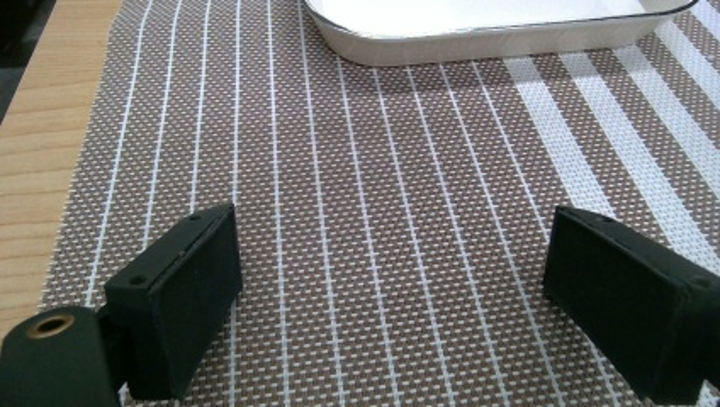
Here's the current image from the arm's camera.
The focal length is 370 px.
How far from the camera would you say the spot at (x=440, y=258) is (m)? Looks like 0.103 meters.
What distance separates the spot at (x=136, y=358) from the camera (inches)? Close to 2.4 inches.
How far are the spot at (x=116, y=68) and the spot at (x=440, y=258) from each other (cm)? Best guess: 13.8 centimeters.
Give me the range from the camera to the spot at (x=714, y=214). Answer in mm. About 110 millimeters.
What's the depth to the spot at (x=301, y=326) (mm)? Approximately 95 millimeters.
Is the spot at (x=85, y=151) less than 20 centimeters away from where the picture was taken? Yes
